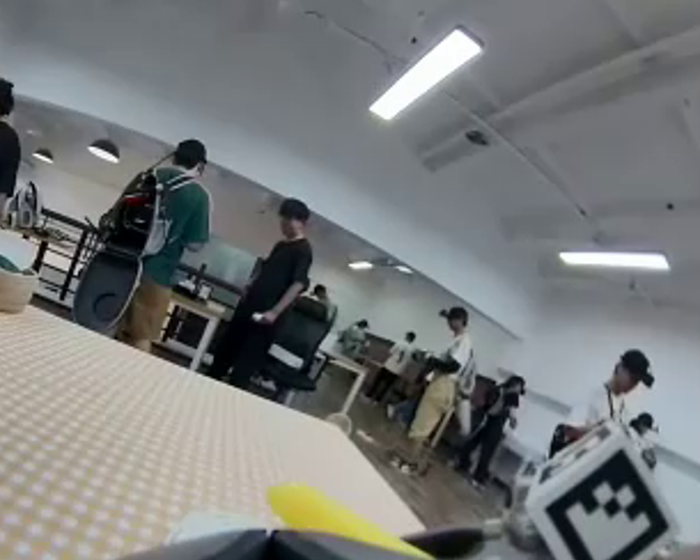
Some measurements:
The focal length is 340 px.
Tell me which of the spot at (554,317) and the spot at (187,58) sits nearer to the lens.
the spot at (187,58)
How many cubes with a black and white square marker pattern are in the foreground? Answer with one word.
One
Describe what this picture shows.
A tilted view of a large white room with several people standing around, a checked tabletop in front, and a cube with a black and white marker at the lower right.
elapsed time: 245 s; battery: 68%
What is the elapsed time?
The elapsed time is 245 s.
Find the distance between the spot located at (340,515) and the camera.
0.7 feet
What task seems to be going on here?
No clear task can be made out, as the gripper isn't visibly holding anything.
